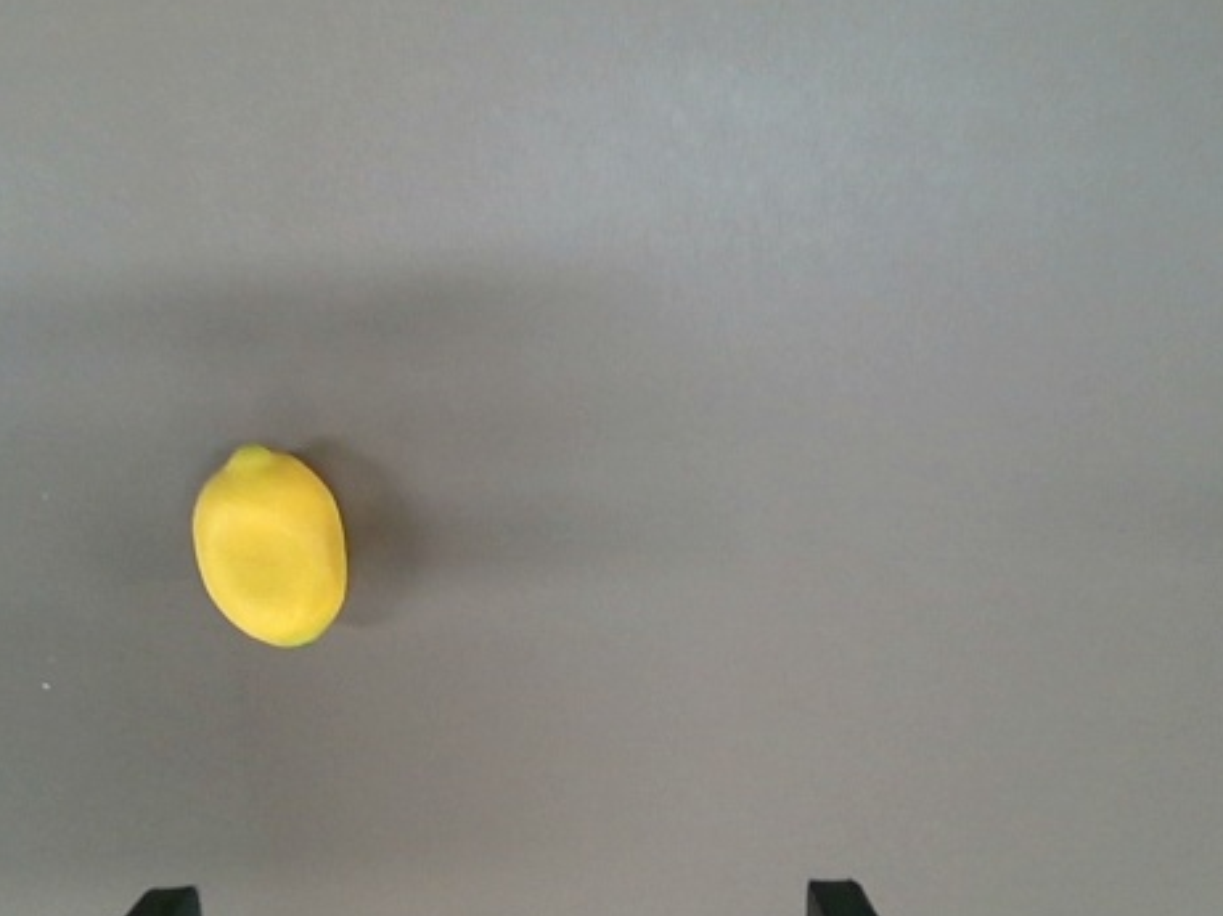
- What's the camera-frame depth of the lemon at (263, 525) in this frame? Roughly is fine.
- About 17in.
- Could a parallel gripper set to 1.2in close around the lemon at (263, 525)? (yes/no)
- No
